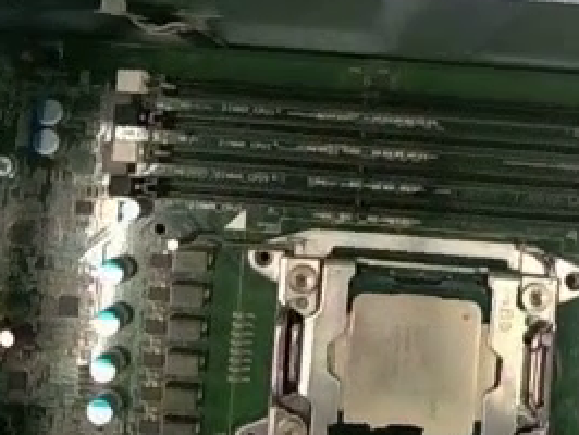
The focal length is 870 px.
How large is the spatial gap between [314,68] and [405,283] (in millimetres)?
70

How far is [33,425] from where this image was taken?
0.273 m

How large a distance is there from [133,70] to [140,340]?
0.270ft

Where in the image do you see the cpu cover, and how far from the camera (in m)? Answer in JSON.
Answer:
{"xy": [301, 349], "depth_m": 0.262}

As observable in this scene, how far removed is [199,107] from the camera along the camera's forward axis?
0.857ft

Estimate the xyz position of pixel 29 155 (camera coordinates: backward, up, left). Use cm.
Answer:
(-26.8, 1.9, 8.0)

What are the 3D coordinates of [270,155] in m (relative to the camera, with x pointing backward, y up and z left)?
(-0.262, 0.019, 0.005)

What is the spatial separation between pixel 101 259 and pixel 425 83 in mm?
112

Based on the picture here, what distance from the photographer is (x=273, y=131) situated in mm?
262

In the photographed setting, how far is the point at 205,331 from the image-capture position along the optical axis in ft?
0.874

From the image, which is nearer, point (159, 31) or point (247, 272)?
point (159, 31)

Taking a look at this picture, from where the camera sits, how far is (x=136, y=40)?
0.257 metres

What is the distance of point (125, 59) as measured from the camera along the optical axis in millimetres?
263

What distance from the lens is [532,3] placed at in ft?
0.379

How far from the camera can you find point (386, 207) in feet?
0.858
